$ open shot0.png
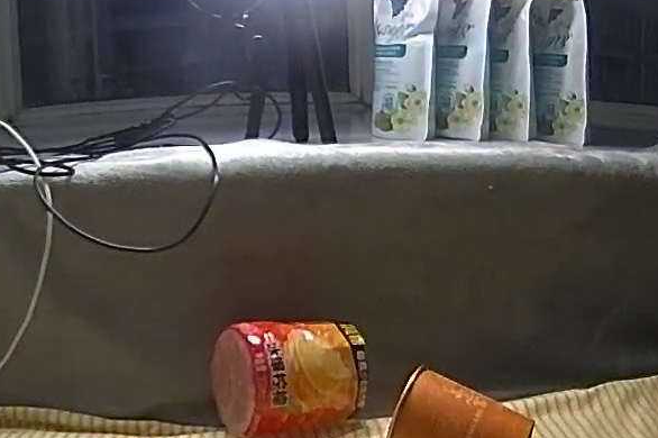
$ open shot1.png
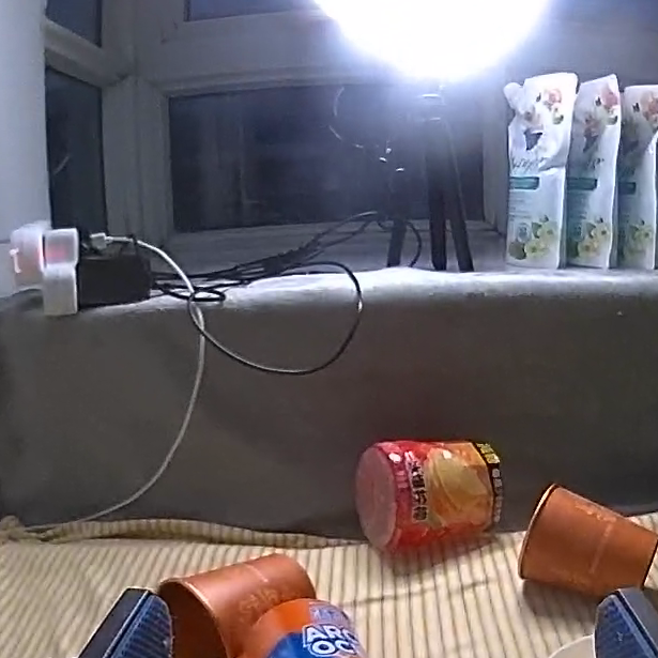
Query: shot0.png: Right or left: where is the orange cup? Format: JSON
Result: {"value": "right"}
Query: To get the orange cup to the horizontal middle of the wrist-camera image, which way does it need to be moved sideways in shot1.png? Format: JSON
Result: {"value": "left"}
